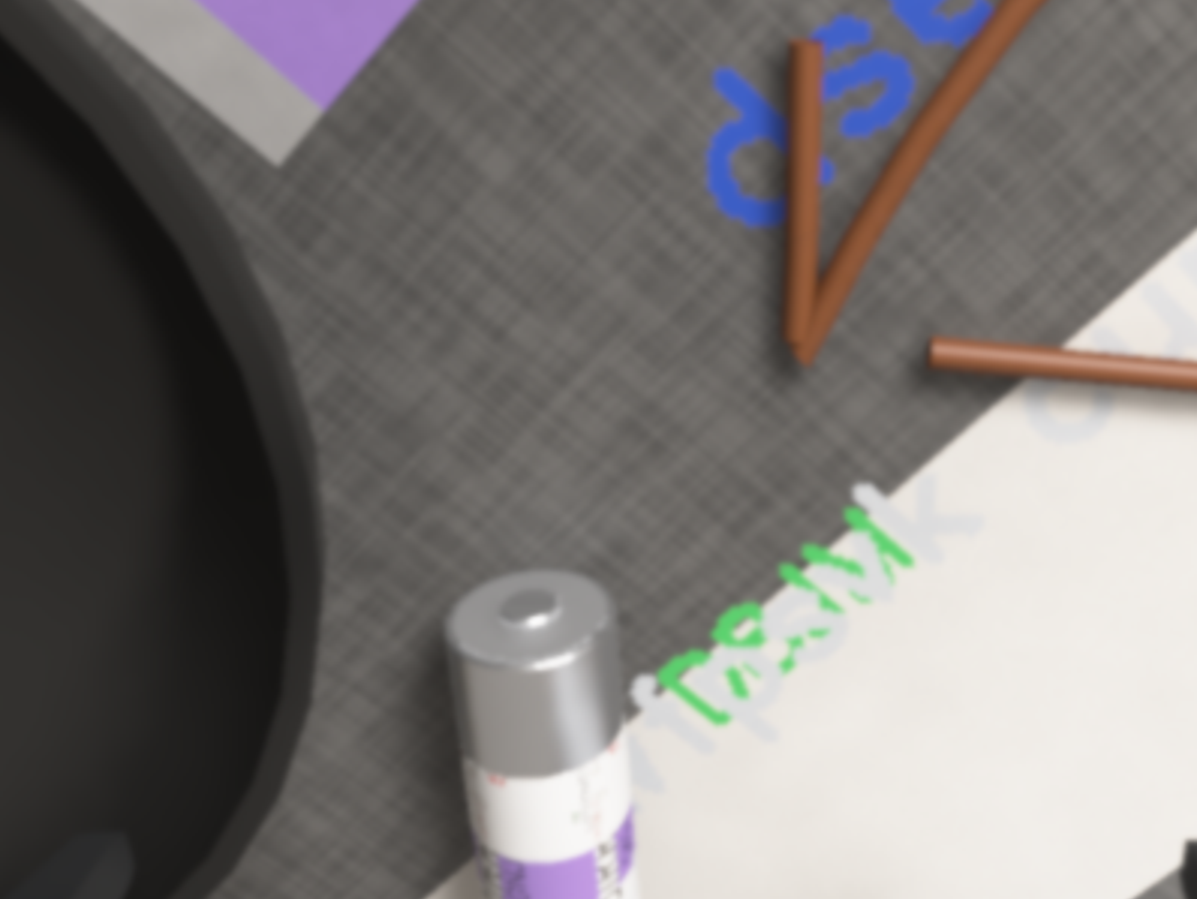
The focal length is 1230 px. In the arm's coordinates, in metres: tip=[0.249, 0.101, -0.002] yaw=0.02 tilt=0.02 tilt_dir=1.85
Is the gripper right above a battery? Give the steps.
Battery: at (551, 804)
Going straight down, the gripper lands at: (676, 593)
Gap right in the picture ~ -0.014 m
Gap up in the picture ~ -0.017 m
Picture right, in the arm's axes = (cos(yaw), sin(yaw)) = (cos(0.02), sin(0.02)) = (1.000, 0.020)
Picture up, in the arm's axes = (-sin(yaw), cos(yaw)) = (-0.020, 1.000)
Move = gap right * picture right + gap up * picture up = -0.014 * (1.000, 0.020) + (-0.017) * (-0.020, 1.000) = (-0.014, -0.017) m
New position = tip + move = (0.249, 0.101) + (-0.014, -0.017) = (0.235, 0.084) m
Length of the move = sqrt((-0.014)**2 + (-0.017)**2) = 0.022 m
Lined up (within 0.02 m)? 0.022 >= 0.02, so no
